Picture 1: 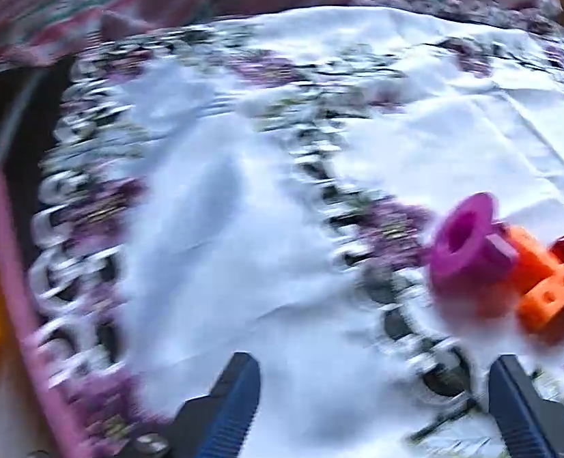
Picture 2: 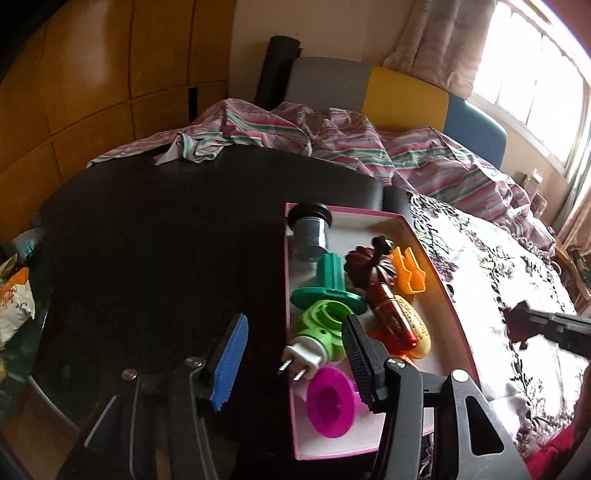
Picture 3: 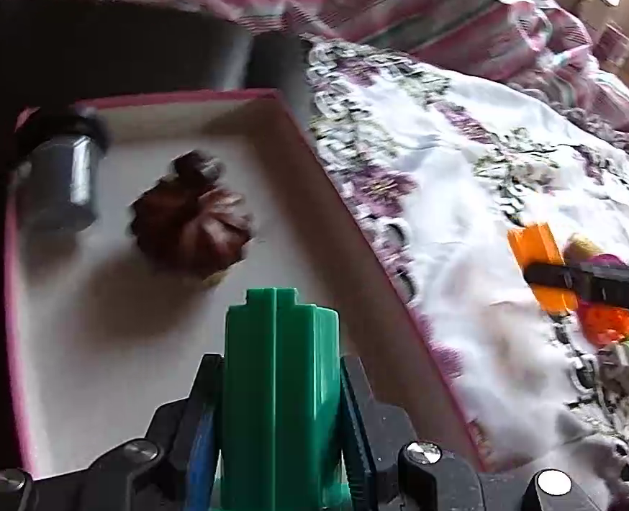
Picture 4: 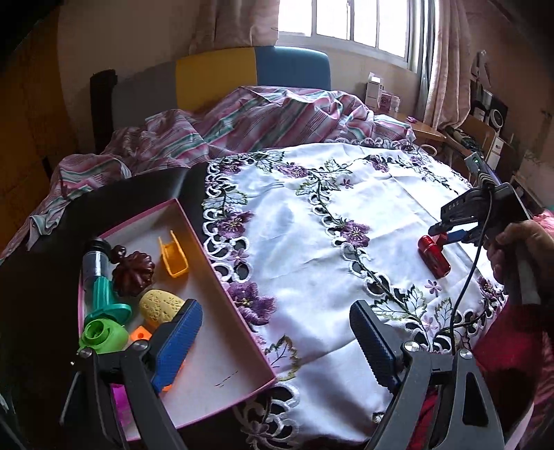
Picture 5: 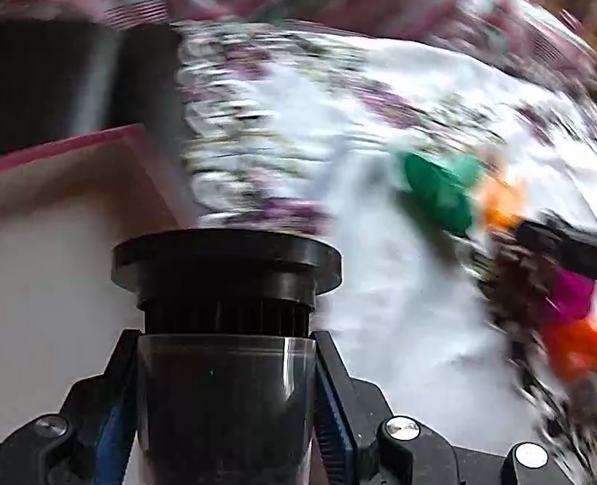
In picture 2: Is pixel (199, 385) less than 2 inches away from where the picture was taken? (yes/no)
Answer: no
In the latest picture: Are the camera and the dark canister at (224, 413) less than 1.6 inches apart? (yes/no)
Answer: no
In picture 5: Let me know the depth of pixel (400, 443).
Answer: 2.9 inches
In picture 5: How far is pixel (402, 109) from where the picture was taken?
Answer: 16.1 inches
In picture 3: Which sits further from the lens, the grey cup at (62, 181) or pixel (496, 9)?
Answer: pixel (496, 9)
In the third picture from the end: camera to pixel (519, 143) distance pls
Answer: 19.6 inches
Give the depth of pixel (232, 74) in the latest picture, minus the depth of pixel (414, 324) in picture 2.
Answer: 6.3 inches
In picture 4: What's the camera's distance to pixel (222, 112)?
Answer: 26.2 inches
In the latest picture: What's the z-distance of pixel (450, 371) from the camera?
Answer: 9.7 inches
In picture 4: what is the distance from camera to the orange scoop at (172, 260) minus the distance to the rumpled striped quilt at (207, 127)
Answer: -16.5 inches
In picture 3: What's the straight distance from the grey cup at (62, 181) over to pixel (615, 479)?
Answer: 16.1 inches
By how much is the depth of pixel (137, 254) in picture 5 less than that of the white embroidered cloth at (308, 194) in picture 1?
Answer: 7.3 inches
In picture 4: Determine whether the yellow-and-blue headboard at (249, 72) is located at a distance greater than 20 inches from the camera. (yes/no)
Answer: yes
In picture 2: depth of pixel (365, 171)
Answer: 22.8 inches
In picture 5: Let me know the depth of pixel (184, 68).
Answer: 13.5 inches
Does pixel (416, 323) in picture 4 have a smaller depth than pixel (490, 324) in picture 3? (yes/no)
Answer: yes
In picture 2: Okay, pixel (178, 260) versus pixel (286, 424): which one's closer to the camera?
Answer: pixel (286, 424)
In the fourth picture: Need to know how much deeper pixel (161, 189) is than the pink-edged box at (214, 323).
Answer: 8.2 inches
